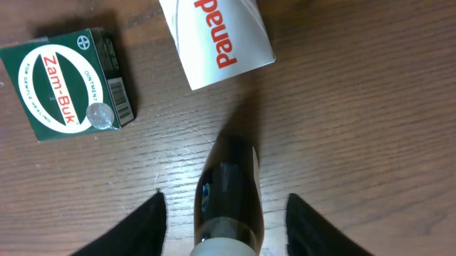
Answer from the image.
tool tip to the green Zam-Buk box at (64, 70)	12.9 cm.
